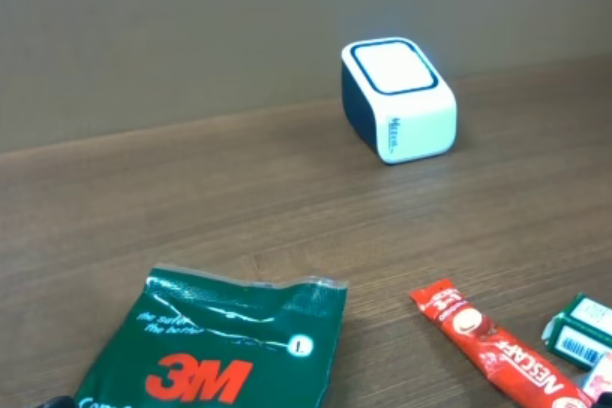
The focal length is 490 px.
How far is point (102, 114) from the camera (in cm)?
54.1
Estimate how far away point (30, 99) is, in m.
0.508
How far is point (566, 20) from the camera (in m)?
0.687
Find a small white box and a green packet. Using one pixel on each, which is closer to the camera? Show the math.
Small white box: pixel (395, 92), depth ≈ 46.7 cm
Green packet: pixel (198, 398), depth ≈ 25.3 cm
Compare the depths: 25.3 < 46.7
Answer: green packet
